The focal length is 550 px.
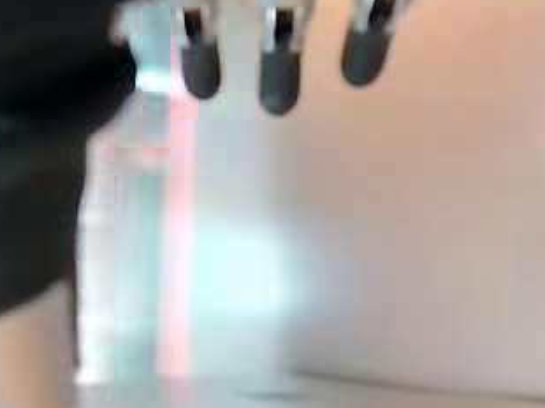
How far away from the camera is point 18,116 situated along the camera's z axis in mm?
61

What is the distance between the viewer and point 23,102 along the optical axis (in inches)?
2.44

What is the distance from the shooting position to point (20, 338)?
10.1cm

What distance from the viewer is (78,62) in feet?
0.217

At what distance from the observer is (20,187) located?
68 millimetres

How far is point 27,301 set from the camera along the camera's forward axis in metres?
0.097

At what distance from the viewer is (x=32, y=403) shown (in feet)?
0.370

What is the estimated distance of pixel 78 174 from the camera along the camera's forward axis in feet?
0.296

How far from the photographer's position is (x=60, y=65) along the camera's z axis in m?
0.064
